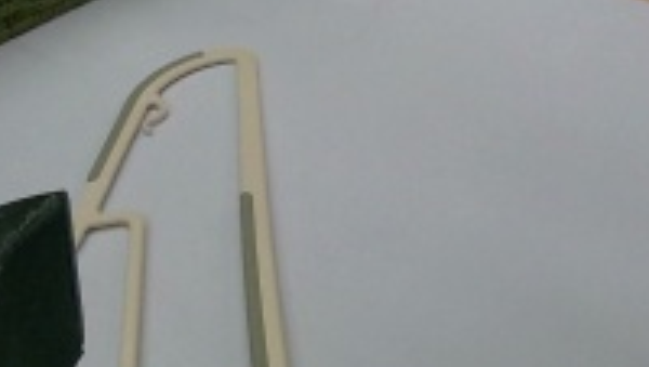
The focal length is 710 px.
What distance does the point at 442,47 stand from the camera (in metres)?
0.406

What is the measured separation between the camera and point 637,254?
0.279 meters

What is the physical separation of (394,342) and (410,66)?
0.185 metres

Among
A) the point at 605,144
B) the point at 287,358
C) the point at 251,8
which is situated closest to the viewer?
the point at 287,358

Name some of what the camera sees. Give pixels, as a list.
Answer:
- hanger [251,258]

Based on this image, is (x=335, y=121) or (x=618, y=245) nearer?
(x=618, y=245)

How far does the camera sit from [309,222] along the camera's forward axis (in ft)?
1.010

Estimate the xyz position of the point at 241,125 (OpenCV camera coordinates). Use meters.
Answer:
(-0.042, -0.030, 0.362)

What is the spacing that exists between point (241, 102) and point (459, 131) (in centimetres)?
11.6

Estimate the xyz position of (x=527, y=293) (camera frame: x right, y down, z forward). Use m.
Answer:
(0.077, 0.042, 0.269)

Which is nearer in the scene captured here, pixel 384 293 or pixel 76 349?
pixel 76 349

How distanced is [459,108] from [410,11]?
0.108 metres

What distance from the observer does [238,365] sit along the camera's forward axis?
0.839 ft

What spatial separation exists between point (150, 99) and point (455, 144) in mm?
166

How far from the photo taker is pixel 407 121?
1.169ft

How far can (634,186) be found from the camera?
30.8 cm

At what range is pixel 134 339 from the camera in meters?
0.267

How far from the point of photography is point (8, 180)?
1.138 ft
